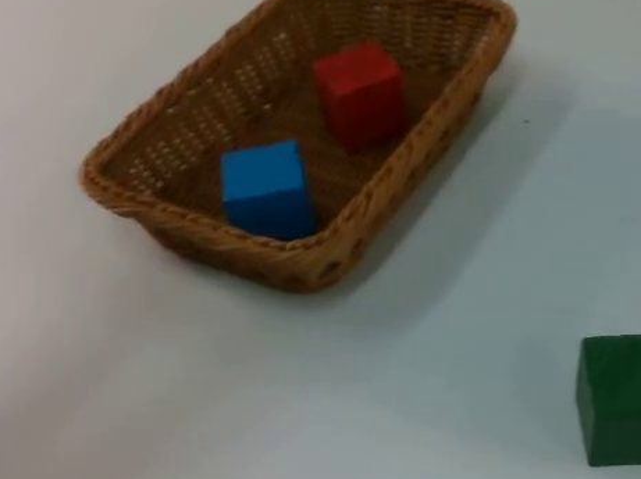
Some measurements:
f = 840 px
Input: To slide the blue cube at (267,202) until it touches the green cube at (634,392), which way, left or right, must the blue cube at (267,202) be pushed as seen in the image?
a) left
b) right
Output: b)
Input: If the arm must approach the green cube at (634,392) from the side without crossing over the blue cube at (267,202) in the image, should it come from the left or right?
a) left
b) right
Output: b)
